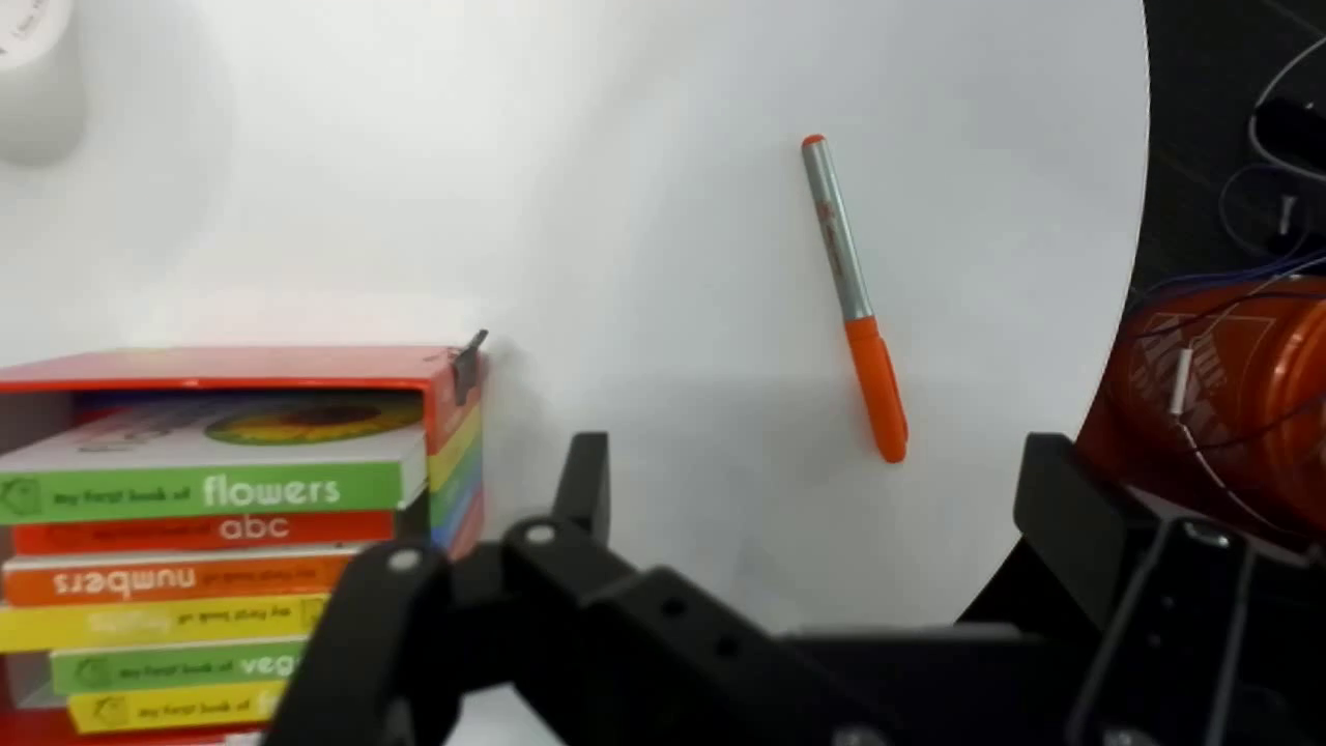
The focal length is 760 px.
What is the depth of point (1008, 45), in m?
0.314
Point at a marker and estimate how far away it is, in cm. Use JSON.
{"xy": [872, 361], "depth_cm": 31.6}
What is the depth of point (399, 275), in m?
0.303
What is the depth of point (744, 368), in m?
0.321
